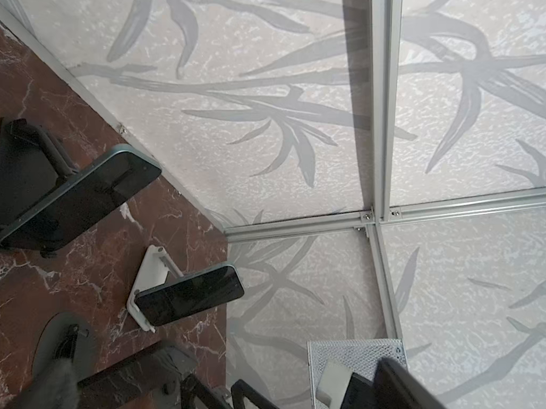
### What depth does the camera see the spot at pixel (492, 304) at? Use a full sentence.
Along the camera's viewing axis, the spot at pixel (492, 304) is 813 millimeters out.

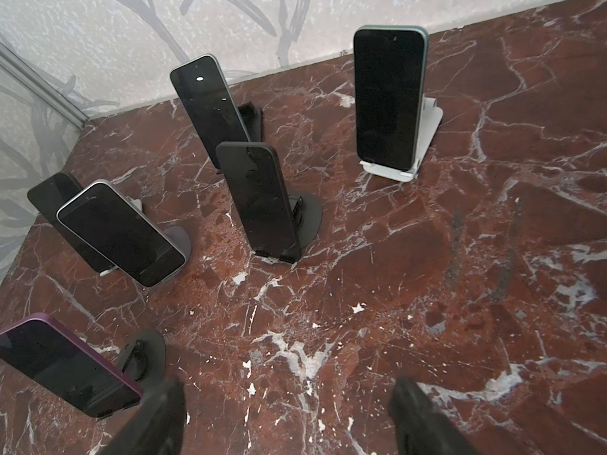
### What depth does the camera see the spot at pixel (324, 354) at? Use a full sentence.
Along the camera's viewing axis, the spot at pixel (324, 354) is 335 millimeters out.

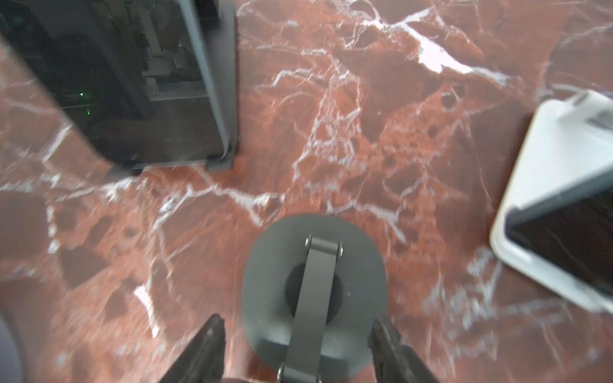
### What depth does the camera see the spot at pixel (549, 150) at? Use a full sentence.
Along the camera's viewing axis, the spot at pixel (549, 150) is 162 millimeters out.

